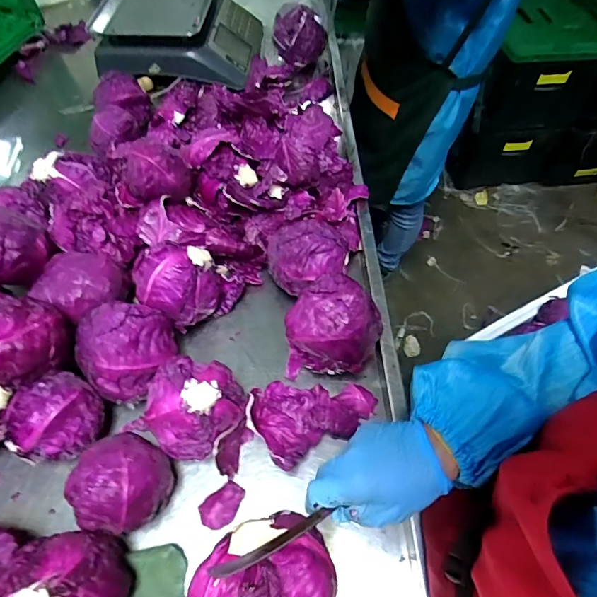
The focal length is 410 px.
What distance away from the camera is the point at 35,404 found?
18.63 inches

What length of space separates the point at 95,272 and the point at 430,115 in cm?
77.8

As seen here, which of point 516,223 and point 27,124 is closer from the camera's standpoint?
point 27,124

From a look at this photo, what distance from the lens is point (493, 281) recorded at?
159.0cm

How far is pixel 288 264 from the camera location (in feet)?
1.856

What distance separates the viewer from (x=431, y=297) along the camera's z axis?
154.5cm

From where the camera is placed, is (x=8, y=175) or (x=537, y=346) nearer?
(x=537, y=346)

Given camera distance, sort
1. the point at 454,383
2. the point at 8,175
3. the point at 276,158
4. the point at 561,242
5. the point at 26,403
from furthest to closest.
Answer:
the point at 561,242 > the point at 8,175 > the point at 276,158 > the point at 26,403 > the point at 454,383

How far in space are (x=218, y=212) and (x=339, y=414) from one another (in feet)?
1.223

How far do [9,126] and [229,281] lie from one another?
622mm

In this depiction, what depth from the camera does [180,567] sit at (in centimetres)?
45.9

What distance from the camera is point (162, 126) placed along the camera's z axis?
2.258 ft

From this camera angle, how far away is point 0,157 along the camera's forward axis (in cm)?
80.9

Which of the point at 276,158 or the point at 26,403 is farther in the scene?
the point at 276,158

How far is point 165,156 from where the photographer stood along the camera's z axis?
615mm

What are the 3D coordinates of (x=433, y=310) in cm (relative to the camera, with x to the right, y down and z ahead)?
(50.9, 4.4, 151.4)

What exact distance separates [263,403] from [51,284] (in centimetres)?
31.1

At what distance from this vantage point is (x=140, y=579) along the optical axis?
451mm

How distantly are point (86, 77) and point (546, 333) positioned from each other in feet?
3.864

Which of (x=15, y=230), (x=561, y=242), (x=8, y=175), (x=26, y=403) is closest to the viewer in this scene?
(x=26, y=403)

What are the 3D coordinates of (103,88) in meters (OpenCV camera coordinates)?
(-0.360, -0.390, 0.778)

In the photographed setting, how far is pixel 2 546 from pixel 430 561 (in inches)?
16.20

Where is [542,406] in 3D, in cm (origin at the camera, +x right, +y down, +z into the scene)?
(18.7, 8.3, 30.5)
